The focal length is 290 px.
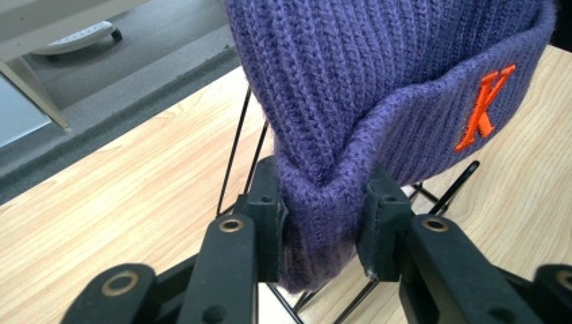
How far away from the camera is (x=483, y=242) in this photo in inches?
11.28

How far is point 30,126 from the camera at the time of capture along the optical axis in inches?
44.05

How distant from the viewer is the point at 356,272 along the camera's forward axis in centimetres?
27.8

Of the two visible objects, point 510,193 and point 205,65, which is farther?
point 205,65

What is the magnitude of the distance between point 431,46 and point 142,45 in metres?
1.730

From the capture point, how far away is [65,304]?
0.276m

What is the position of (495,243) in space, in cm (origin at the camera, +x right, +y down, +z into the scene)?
(20.8, 8.1, 28.5)

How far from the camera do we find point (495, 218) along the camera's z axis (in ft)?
0.985

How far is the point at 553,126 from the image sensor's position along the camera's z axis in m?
0.364

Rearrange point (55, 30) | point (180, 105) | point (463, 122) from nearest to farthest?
point (463, 122), point (180, 105), point (55, 30)

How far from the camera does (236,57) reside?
4.658ft

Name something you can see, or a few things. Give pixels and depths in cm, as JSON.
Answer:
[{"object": "folded cuff", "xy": [324, 203], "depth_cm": 7.1}]

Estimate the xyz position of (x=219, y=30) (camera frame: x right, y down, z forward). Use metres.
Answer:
(-0.351, -0.701, 1.556)

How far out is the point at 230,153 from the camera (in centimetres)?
36.8

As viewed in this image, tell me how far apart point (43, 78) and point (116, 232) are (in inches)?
60.63

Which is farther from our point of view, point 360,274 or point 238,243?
point 360,274

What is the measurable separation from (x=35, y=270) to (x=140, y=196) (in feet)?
0.393

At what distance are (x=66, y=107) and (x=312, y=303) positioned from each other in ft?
4.808
